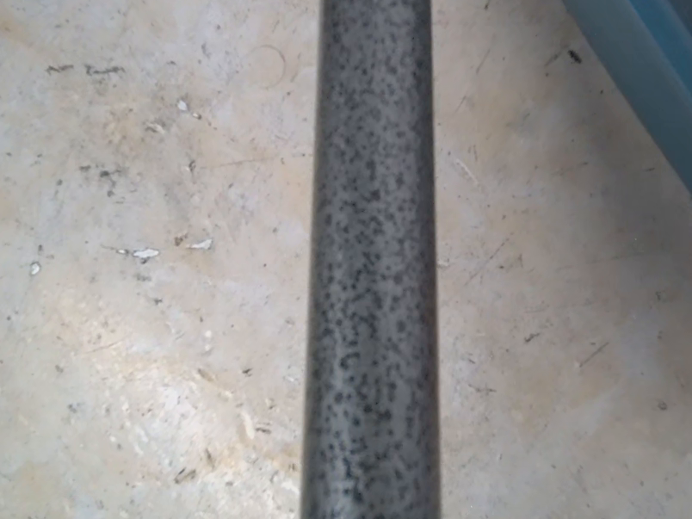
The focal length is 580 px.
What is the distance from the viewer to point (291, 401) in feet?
0.694

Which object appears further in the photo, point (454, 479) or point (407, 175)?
point (454, 479)

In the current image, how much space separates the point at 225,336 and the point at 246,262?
26 millimetres

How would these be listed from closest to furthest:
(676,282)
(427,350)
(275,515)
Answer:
(427,350), (676,282), (275,515)

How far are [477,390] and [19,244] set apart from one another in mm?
176

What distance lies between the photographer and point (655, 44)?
0.123 metres

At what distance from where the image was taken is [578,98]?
193mm

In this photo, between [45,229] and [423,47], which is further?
[45,229]

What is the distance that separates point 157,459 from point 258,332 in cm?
5.8

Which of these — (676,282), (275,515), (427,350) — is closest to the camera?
(427,350)

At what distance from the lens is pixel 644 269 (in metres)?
0.193

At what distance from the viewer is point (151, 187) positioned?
0.707 feet

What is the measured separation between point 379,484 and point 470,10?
0.164m

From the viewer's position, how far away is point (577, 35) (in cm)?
19.2

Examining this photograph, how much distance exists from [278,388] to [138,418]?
0.054 m

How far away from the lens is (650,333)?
194mm

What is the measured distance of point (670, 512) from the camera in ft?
0.642

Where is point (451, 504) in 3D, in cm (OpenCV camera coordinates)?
(3.7, 8.0, 20.5)

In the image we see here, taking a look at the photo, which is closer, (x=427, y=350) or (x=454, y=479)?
(x=427, y=350)

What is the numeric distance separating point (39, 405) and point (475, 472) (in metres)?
0.162

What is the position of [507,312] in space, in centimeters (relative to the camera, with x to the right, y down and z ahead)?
(5.6, 1.7, 20.0)

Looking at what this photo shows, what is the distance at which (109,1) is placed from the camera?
0.706ft

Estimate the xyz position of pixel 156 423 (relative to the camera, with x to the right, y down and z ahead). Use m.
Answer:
(-0.069, 0.055, 0.219)
